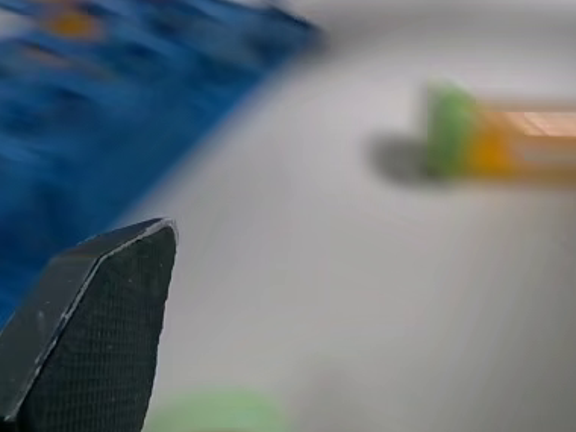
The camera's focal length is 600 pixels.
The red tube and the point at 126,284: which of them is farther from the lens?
The red tube.

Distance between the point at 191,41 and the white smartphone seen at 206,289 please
I can't spot any white smartphone.

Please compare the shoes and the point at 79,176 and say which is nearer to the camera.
I don't see any shoes in this image.

